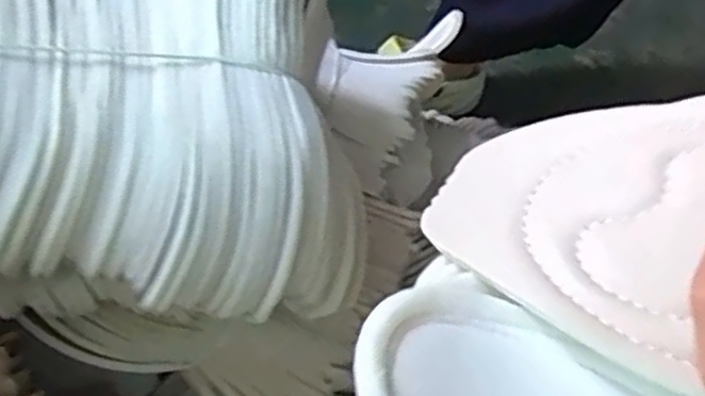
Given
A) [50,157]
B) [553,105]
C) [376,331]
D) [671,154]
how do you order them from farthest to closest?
[553,105]
[50,157]
[671,154]
[376,331]

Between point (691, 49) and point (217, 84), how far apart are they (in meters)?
0.867

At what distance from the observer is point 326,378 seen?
1.744ft

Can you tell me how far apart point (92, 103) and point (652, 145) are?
30.7cm

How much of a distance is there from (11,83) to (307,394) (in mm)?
294

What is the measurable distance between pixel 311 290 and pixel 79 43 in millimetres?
209

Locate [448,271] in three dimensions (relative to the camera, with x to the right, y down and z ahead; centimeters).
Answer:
(2.6, 2.1, 21.2)

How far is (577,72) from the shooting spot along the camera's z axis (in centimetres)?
106.4

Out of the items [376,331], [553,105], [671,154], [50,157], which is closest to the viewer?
[376,331]

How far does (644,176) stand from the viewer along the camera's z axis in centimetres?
20.1

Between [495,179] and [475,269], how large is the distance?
0.032 meters

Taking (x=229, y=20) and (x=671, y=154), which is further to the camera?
(x=229, y=20)

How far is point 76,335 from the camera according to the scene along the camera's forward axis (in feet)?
1.562

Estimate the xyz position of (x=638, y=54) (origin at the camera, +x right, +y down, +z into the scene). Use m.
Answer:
(0.392, -0.202, 1.071)

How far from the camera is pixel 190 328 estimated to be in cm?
49.8

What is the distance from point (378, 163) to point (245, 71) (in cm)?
20.4

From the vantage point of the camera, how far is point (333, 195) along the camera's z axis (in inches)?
17.64

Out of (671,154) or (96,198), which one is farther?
(96,198)

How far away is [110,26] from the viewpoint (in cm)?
42.2

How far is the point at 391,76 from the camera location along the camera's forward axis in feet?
2.196

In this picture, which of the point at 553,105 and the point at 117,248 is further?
the point at 553,105

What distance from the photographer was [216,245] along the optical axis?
1.345 ft

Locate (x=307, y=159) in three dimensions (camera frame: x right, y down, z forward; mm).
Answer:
(-28, -23, 431)
